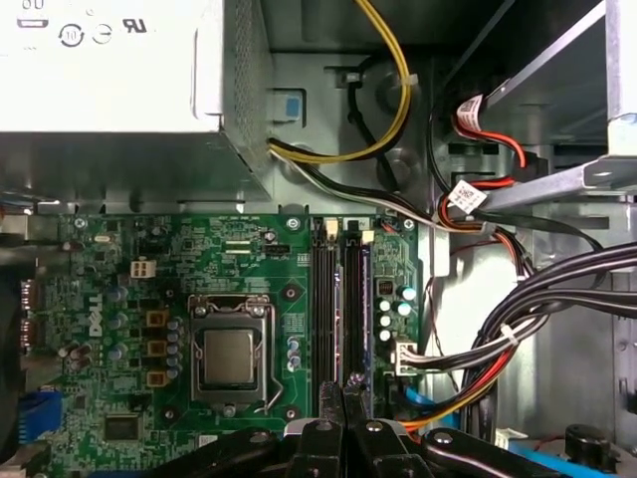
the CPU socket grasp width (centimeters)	4.9
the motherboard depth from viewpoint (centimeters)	24.3
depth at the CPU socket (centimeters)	24.0
